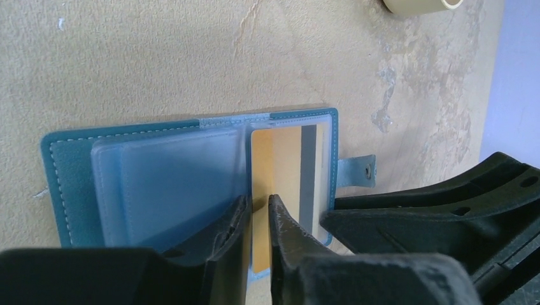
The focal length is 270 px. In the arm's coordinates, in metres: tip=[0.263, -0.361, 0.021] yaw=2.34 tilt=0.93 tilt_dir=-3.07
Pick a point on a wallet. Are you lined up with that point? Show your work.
Wallet: at (147, 180)
Where the gripper would land, going straight down: (247, 196)
Error right in the image ≈ -0.054 m
Error up in the image ≈ 0.019 m
Image right, in the arm's axes = (cos(yaw), sin(yaw)) = (cos(2.34), sin(2.34)) = (-0.696, 0.718)
Image up, in the arm's axes = (-sin(yaw), cos(yaw)) = (-0.718, -0.696)
Move = error right · image right + error up · image up = -0.054 · (-0.696, 0.718) + 0.019 · (-0.718, -0.696) = (0.024, -0.052) m
New position = tip + move = (0.263, -0.361) + (0.024, -0.052) = (0.287, -0.413) m
Length of the move = √(0.024² + (-0.052)²) = 0.057 m
Lined up (within 0.02 m)? 0.057 ≥ 0.02, so no
